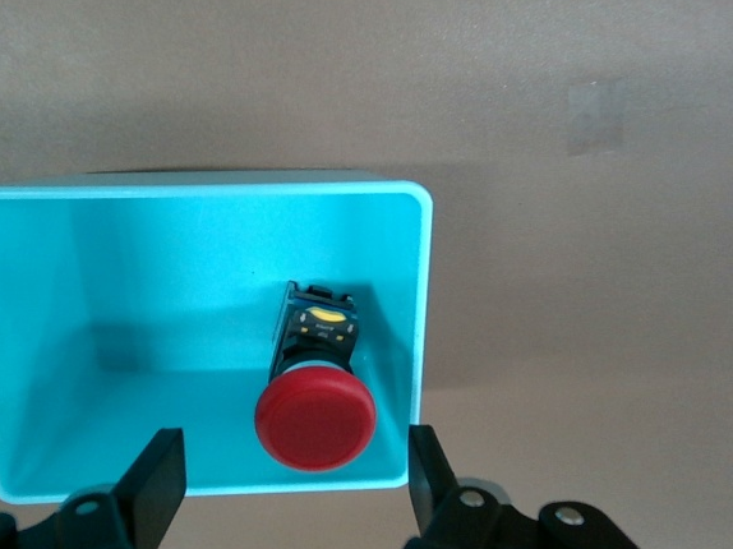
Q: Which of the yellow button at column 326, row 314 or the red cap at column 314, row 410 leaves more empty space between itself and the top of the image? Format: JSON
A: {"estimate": "the red cap"}
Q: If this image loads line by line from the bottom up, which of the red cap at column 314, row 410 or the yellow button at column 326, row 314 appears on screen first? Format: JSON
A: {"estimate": "the red cap"}
